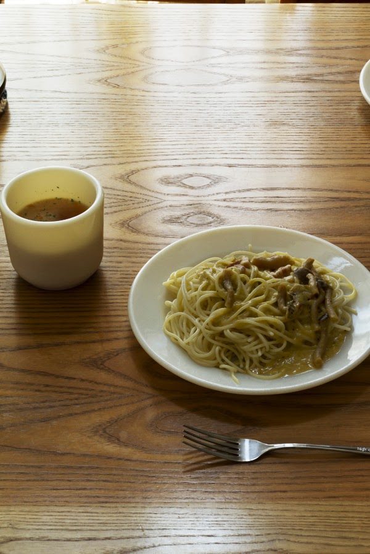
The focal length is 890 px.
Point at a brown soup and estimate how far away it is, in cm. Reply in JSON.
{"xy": [53, 209], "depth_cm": 85.6}
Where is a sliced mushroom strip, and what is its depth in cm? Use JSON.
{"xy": [228, 287], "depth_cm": 83.0}
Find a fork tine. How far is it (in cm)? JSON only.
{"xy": [213, 452], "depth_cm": 72.6}
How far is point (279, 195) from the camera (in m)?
1.004
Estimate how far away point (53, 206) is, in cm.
85.9
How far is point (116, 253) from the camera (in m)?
0.919
